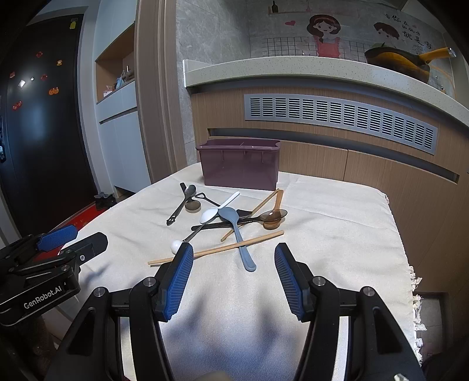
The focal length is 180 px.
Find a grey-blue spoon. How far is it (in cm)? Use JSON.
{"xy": [228, 213], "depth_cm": 31.0}
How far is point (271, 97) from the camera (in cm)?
42.6
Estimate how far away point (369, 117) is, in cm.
32.0
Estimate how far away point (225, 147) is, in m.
0.373
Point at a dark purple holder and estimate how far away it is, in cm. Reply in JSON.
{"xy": [233, 163], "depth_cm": 39.7}
